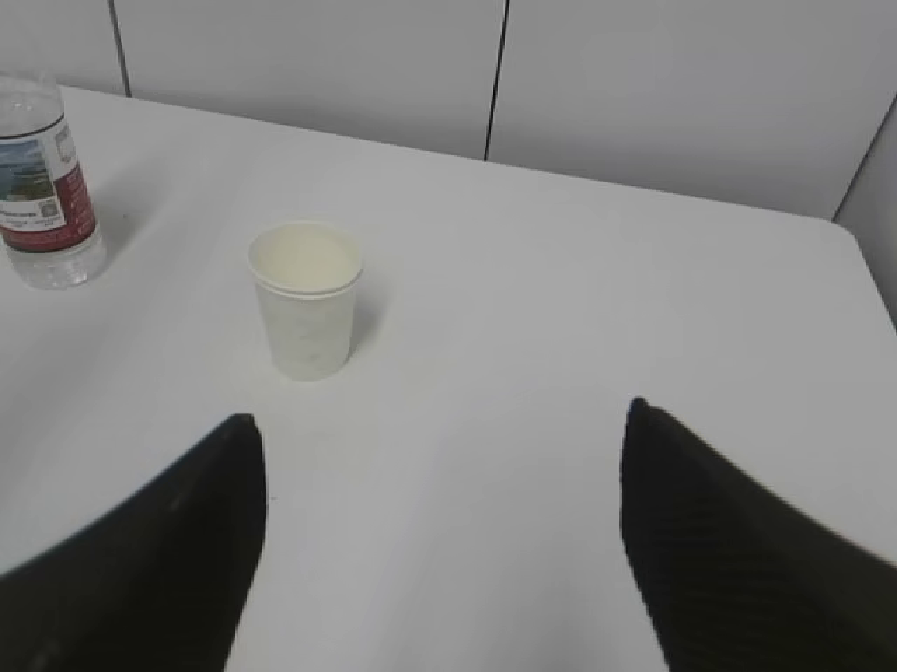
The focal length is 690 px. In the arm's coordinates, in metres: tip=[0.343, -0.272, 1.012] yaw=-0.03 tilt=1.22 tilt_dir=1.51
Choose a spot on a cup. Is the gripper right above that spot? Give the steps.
Cup: at (306, 300)
Where the gripper would land: below the picture
Offset right in the picture ≈ -0.061 m
Offset up in the picture ≈ 0.232 m
Picture right, in the arm's axes = (cos(yaw), sin(yaw)) = (cos(-0.03), sin(-0.03)) = (1.000, -0.030)
Picture up, in the arm's axes = (-sin(yaw), cos(yaw)) = (0.030, 1.000)
Move = offset right × picture right + offset up × picture up = -0.061 × (1.000, -0.030) + 0.232 × (0.030, 1.000) = (-0.054, 0.234) m
Goal = tip + move = (0.343, -0.272) + (-0.054, 0.234) = (0.289, -0.038) m
Length of the move = √((-0.054)² + 0.234²) = 0.240 m
Lined up (within 0.02 m)? 0.240 ≥ 0.02, so no
